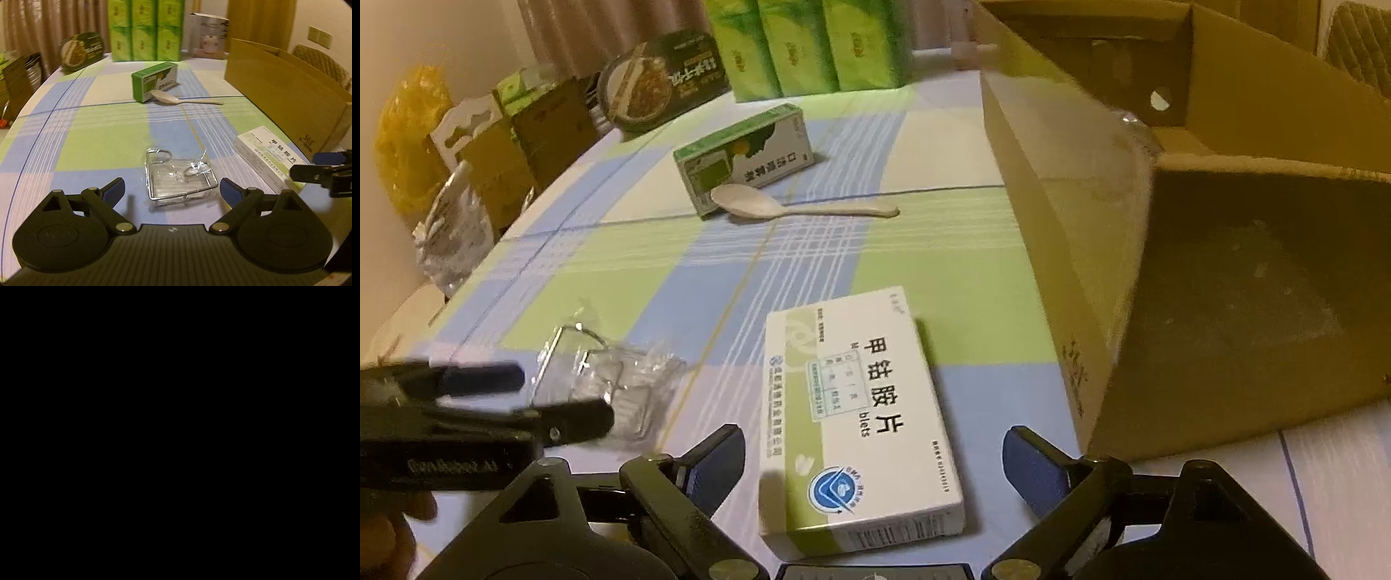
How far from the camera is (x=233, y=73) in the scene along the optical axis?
0.393m

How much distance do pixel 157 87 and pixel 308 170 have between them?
304mm

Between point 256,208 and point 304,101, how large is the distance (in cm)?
24.7

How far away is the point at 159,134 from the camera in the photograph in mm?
255

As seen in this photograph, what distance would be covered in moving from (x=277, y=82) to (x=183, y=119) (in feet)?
0.664

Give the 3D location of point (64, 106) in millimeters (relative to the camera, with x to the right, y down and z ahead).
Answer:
(-243, -75, 303)

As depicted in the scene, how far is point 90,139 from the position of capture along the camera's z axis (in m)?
0.236

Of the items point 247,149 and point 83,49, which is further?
point 83,49

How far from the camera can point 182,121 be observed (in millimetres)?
282

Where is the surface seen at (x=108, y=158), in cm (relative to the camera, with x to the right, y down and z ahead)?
(-8.9, 2.4, 21.3)

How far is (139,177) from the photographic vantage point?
194 mm

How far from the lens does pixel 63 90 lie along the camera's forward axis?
1.166ft

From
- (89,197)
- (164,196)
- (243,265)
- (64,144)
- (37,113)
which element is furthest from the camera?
(37,113)

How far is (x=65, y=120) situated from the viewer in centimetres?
27.0

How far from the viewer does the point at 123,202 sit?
6.59 inches

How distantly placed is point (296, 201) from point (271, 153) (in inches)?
5.77

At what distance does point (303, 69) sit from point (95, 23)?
1450 millimetres

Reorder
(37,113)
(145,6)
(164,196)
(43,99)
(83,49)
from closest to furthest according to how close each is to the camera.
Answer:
(164,196), (37,113), (43,99), (145,6), (83,49)

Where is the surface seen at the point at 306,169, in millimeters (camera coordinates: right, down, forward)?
(138, 30, 127)

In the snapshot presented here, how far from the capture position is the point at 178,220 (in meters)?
0.156

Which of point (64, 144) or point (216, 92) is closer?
point (64, 144)

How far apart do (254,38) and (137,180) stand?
0.912 m

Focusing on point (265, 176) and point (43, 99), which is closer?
point (265, 176)
